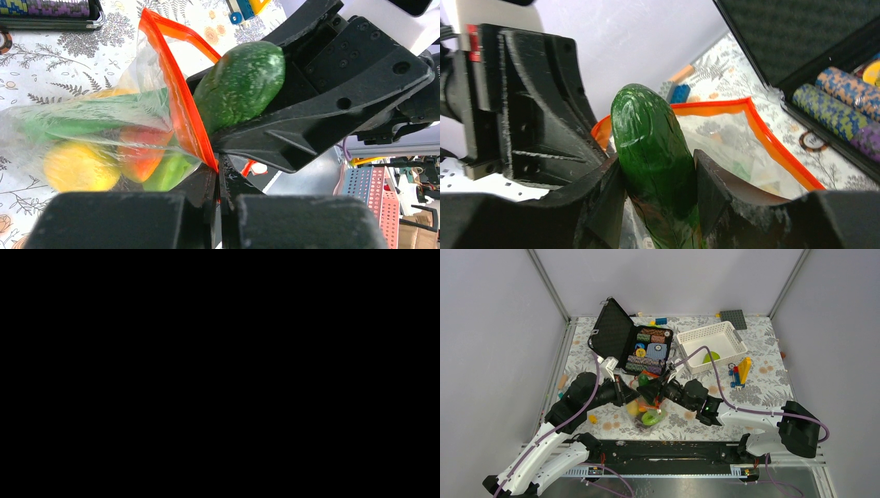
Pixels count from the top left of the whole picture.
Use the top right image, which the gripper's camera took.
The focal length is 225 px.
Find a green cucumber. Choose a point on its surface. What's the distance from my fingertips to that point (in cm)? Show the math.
Where the fingertips would meet: pixel (660, 154), depth ~ 14.9 cm
Green cucumber: pixel (652, 150), depth ~ 10.9 cm
Ahead = object depth - fingertip depth = 10.9 - 14.9 = -4.0 cm
Right of the fingertips ~ -0.4 cm
Down from the fingertips ~ -0.7 cm
Straight-line distance = sqrt(ahead**2 + right**2 + down**2) = sqrt((-4.0)**2 + (-0.4)**2 + (-0.7)**2) = 4.1 cm
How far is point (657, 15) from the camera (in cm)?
60.8
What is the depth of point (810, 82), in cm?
35.4
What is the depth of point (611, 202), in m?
0.094
